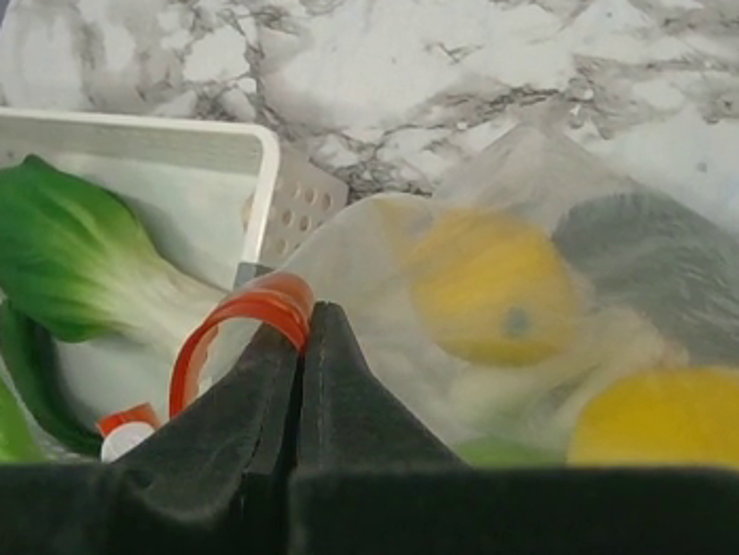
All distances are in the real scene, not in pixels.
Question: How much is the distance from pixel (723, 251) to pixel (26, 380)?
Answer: 0.430m

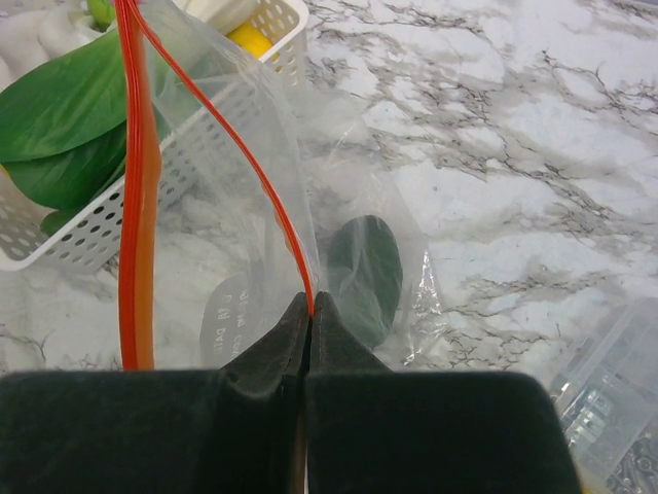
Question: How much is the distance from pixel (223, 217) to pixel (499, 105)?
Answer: 0.278m

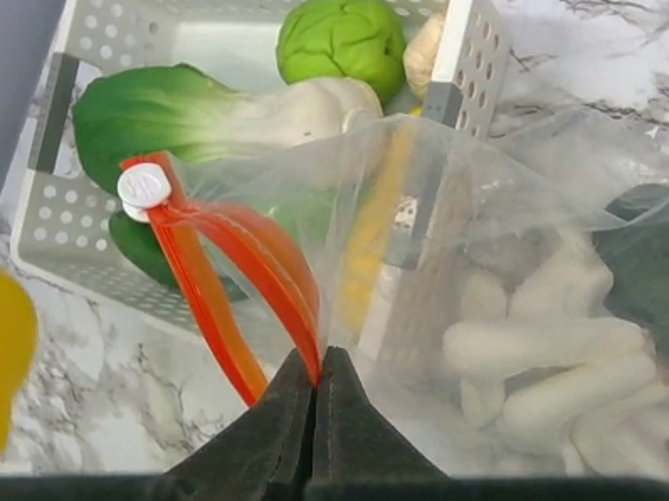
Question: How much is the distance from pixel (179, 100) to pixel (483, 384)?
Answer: 0.248m

